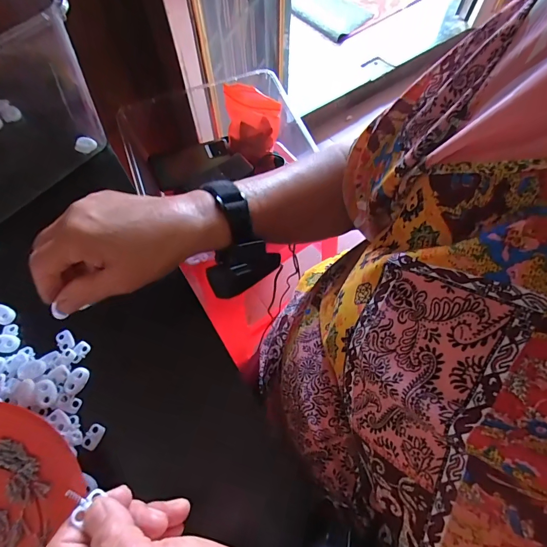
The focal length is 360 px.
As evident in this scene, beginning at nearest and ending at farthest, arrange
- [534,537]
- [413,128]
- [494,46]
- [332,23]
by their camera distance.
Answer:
[534,537] < [494,46] < [413,128] < [332,23]

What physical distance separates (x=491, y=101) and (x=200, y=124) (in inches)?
25.38

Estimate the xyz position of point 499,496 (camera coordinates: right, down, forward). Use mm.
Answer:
(106, 104, 167)

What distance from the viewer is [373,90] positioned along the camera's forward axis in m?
1.575

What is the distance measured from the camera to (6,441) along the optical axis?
27.9cm

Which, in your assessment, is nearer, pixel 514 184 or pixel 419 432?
pixel 514 184

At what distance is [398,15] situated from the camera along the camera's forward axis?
1.872m

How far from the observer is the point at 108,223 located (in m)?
0.255

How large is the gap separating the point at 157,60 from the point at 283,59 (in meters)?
0.497

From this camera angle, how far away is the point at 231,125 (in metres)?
0.711

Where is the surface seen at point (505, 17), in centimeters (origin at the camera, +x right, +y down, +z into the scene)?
(11.8, -13.1, 18.3)

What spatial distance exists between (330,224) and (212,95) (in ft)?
1.568

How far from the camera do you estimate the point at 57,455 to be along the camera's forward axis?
27.3 cm

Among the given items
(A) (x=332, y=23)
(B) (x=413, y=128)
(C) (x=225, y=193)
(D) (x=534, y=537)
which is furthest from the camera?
(A) (x=332, y=23)

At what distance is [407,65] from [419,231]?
64.34 inches

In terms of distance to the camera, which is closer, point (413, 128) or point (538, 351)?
point (538, 351)

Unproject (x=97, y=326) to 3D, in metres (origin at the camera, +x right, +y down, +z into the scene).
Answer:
(-0.186, 0.056, 0.379)

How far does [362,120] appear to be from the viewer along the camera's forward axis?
1.392 meters

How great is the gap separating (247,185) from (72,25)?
18.99 inches

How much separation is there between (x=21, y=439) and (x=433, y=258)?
323 mm

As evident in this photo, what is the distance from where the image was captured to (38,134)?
0.425 m

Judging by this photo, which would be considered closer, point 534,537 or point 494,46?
point 534,537

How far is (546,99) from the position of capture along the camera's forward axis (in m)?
0.150
